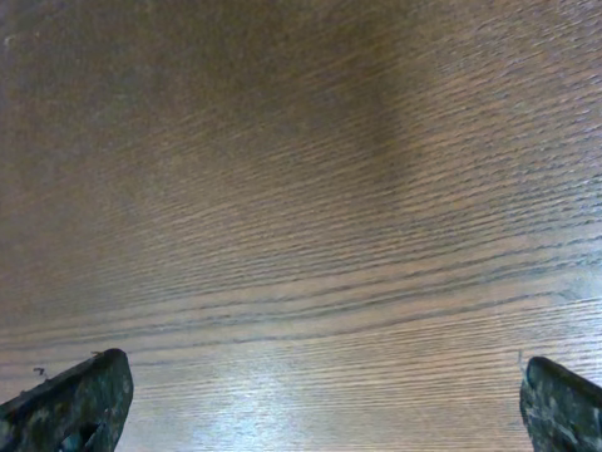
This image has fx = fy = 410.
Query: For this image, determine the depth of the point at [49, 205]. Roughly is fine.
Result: 22 cm
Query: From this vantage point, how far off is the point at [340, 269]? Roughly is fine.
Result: 17 cm
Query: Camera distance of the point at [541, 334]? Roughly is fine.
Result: 15 cm
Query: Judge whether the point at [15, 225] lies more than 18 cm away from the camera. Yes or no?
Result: yes
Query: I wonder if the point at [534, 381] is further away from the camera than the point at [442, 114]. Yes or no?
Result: no
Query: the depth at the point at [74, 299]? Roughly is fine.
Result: 24 cm
